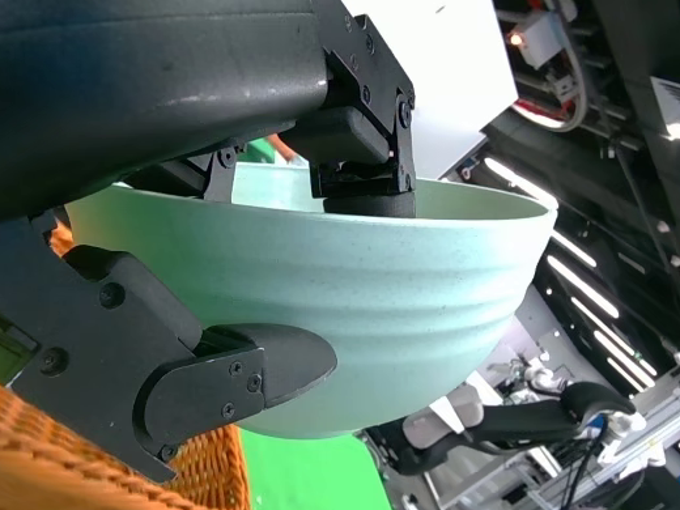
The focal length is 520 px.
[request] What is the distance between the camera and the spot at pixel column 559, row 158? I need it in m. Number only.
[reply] 5.53
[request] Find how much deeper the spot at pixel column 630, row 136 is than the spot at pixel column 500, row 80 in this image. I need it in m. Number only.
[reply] 2.67
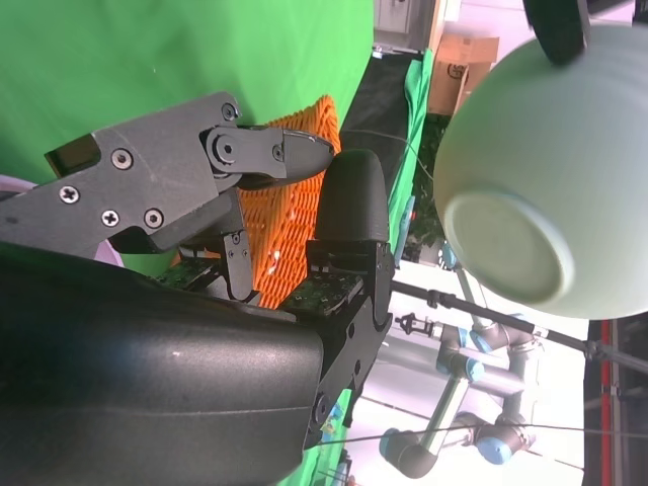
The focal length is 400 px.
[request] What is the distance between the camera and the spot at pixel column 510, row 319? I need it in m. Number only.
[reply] 0.87
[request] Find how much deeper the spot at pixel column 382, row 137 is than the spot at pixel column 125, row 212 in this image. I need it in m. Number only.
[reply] 0.97
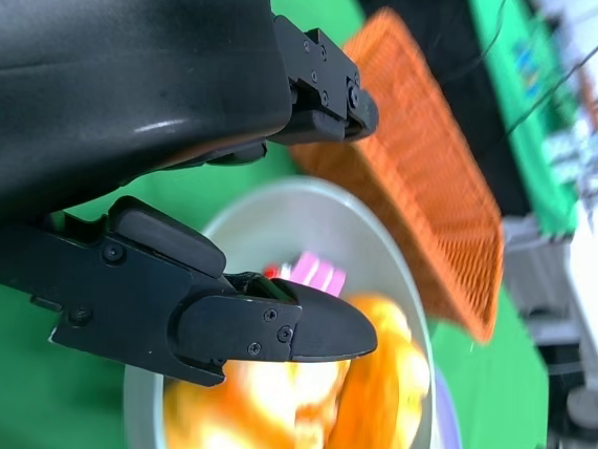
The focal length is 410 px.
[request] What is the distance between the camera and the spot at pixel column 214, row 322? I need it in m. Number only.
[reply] 0.08
